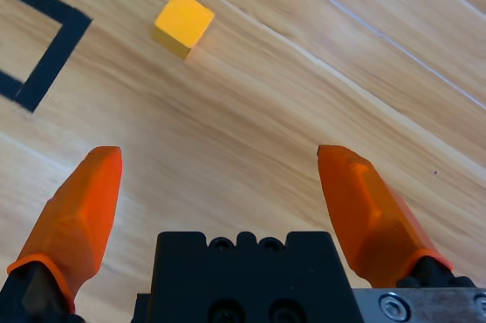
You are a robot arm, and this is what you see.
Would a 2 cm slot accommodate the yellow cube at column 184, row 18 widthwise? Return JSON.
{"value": false}
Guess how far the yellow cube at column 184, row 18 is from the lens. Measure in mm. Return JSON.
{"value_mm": 293}
